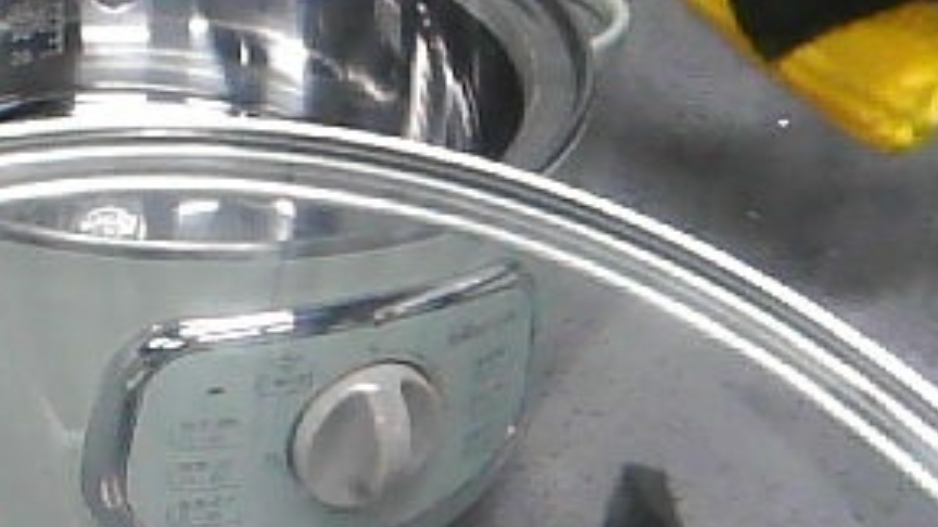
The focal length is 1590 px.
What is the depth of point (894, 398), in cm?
19.3
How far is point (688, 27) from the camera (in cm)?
78.4
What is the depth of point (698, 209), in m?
0.645
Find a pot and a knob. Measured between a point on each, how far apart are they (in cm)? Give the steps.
Pot: at (180, 378), depth ≈ 35.3 cm
Knob: at (369, 427), depth ≈ 37.0 cm
Gap in the image plane ≈ 4.4 cm
Depth gap = 37.0 - 35.3 = 1.7 cm
Straight-line distance = sqrt(gap in the image plane^2 + depth gap^2) = sqrt(4.4^2 + 1.7^2) = 4.7 cm
